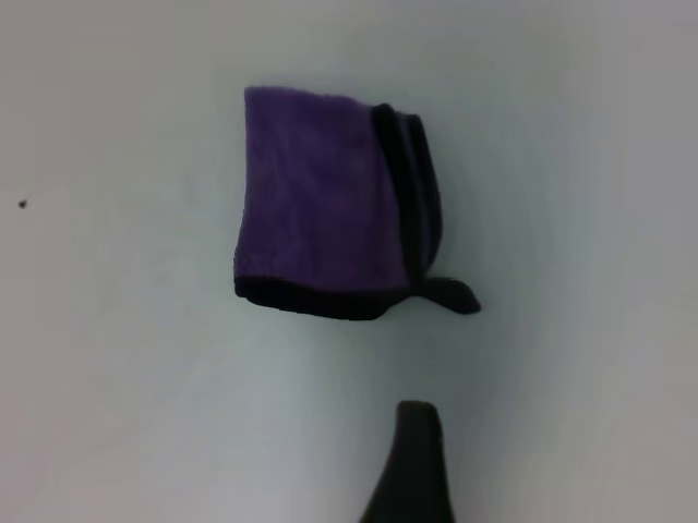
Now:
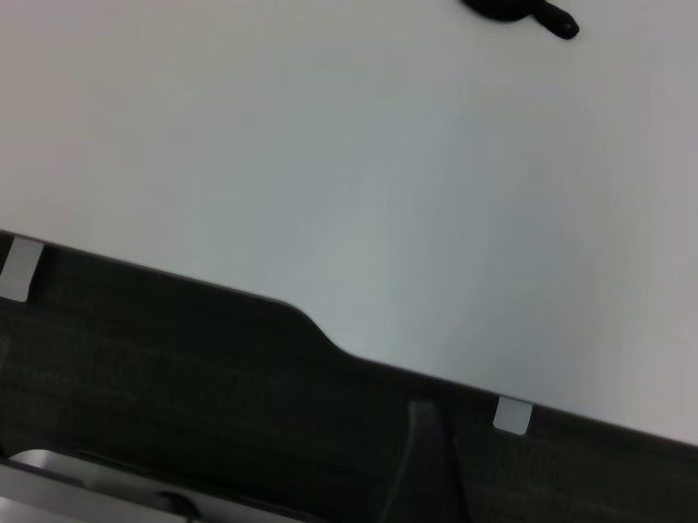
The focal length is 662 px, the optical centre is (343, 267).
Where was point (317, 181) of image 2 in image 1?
[110, 493]
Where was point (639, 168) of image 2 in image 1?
[534, 418]
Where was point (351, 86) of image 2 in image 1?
[142, 346]
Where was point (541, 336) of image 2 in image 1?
out of view
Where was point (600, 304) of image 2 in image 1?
out of view
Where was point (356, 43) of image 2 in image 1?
[141, 280]
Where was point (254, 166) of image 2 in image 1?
[17, 482]
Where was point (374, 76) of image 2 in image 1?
[174, 328]
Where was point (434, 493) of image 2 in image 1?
on the gripper
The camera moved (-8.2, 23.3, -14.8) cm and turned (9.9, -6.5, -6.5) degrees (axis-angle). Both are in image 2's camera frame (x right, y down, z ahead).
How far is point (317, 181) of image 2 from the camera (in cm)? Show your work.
Match in image 1: (110, 493)
Lens distortion: small
Without the rotation = (110, 493) rotated by (-9.9, 6.5, 6.5) degrees = (147, 593)
Shift in y = 593 - 181 = 412 px
Pixels from centre = 593 - 267 = 326 px
Depth = (focal length * move down - pixels from centre * move ahead) / shift = (662 * 23.3 - 326 * (-14.8)) / 412 = (15424.6 - (-4824.8)) / 412 = 20249.4 / 412 = 49.1 cm
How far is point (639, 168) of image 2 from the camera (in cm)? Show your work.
Match in image 1: (534, 418)
Lens distortion: small
Without the rotation = (534, 418) rotated by (-9.9, 6.5, 6.5) degrees = (606, 582)
Shift in y = 582 - 168 = 414 px
Pixels from centre = 582 - 267 = 315 px
Depth = (focal length * move down - pixels from centre * move ahead) / shift = (662 * 23.3 - 315 * (-14.8)) / 414 = (15424.6 - (-4662)) / 414 = 20086.6 / 414 = 48.5 cm
